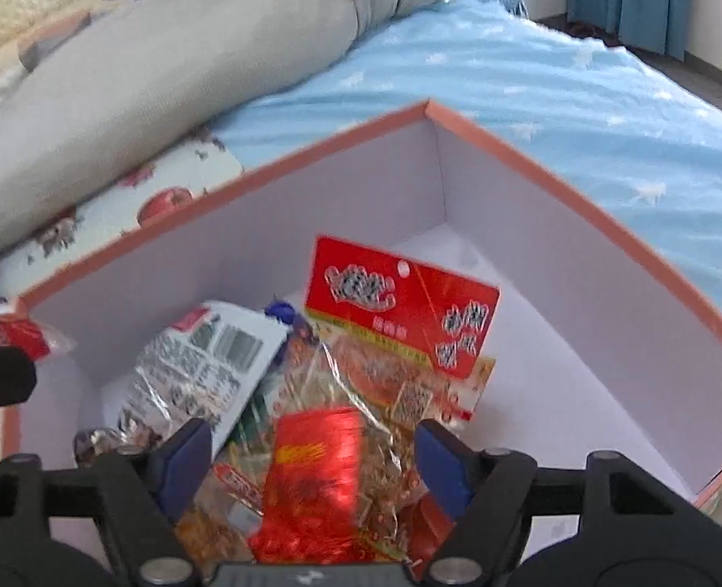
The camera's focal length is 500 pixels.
the point at (118,104) vs the pink-rimmed box seen at (558,205) closest = the pink-rimmed box seen at (558,205)
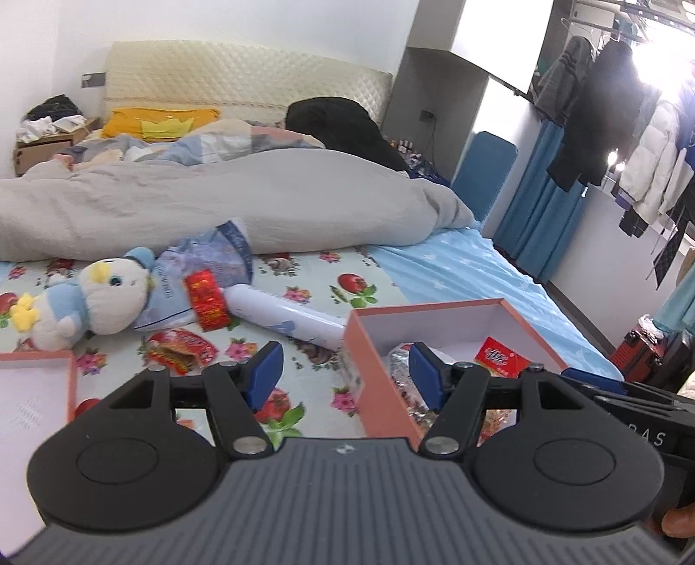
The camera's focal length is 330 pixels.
the grey duvet seen at (216,204) vs the plush duck seen at (82,300) closest = the plush duck
